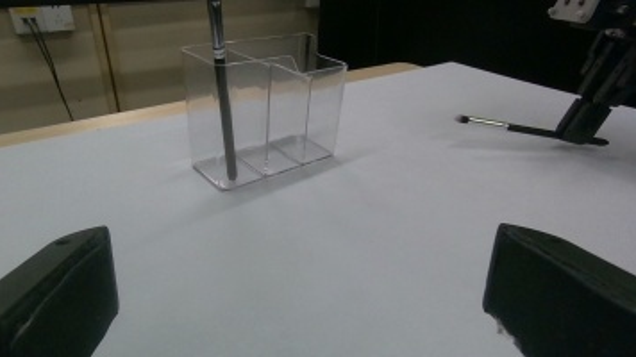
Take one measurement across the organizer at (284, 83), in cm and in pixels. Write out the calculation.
Actual span: about 13.1 cm
Opposite edges: (189, 120), (340, 103)
Span in pixels = sqrt((340 - 189)^2 + (120 - 103)^2) = 152 px
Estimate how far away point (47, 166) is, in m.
0.345
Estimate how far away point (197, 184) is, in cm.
32.4
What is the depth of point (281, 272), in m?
0.242
